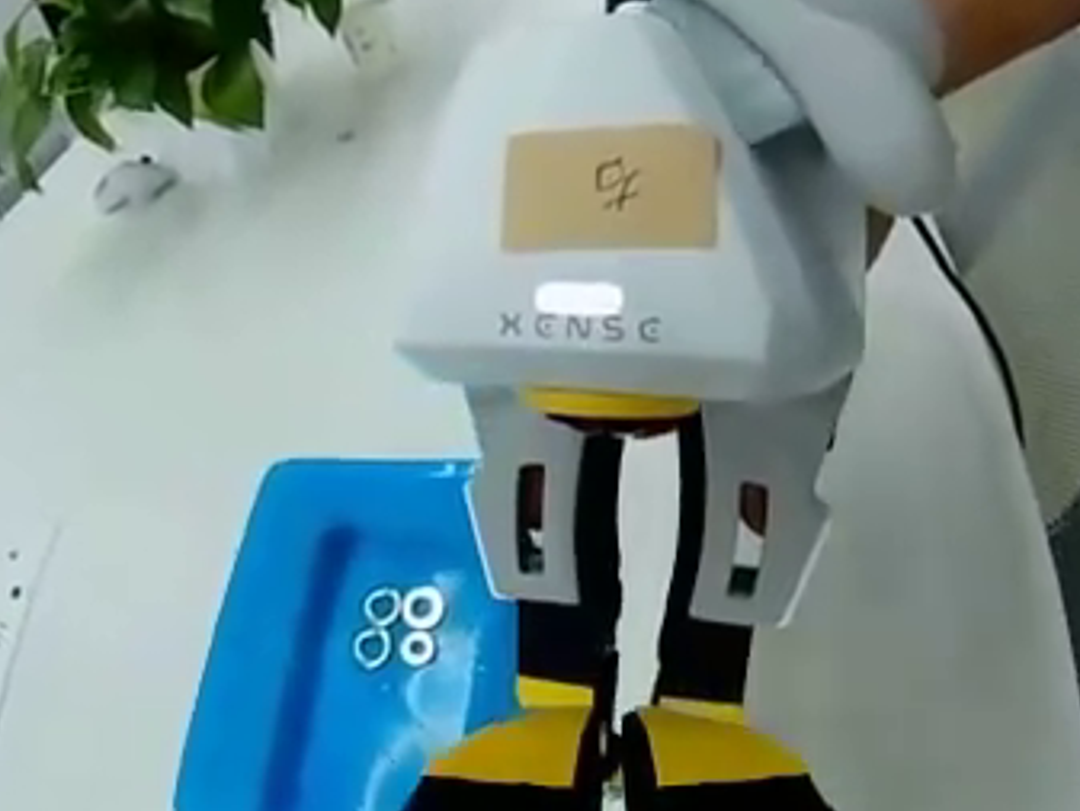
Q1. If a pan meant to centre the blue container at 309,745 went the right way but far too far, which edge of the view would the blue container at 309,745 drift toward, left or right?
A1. Right

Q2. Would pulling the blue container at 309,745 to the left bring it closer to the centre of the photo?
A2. No

